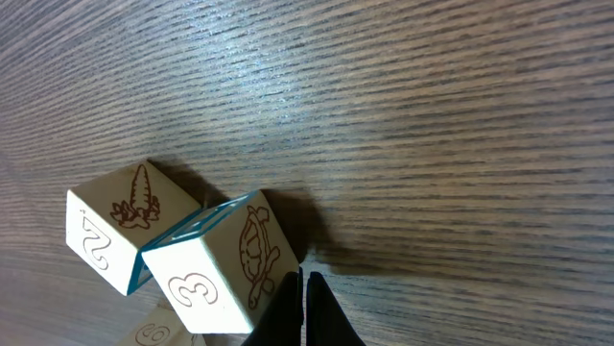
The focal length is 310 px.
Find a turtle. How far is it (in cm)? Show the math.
Pixel: (259, 255)
Opposite edges: (255, 208), (263, 290)
Span in pixels = sqrt((263 - 255)^2 + (290 - 208)^2) = 82 px
True span: about 2.3 cm
Depth = focal length * true span / span in pixels = 310 * 2.3 / 82 = 8.7 cm
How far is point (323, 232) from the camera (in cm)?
9.7
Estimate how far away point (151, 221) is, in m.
0.099
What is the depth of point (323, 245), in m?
0.099
